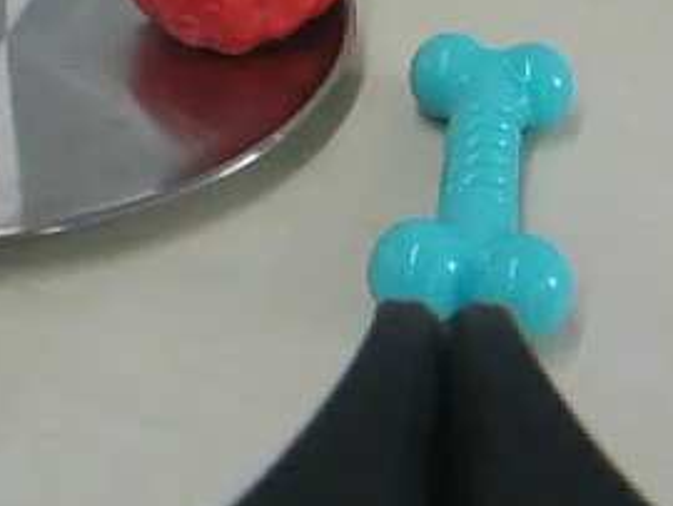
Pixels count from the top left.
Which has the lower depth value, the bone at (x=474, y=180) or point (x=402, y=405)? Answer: Point (x=402, y=405), I think.
